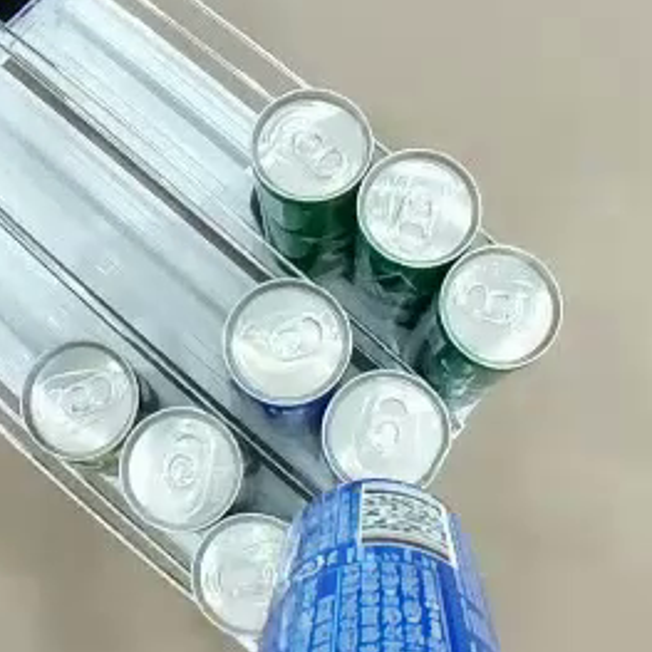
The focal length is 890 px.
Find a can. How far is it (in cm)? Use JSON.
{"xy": [385, 427], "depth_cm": 35.2}
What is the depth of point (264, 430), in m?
0.47
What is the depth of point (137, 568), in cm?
48.1
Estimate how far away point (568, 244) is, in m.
0.51
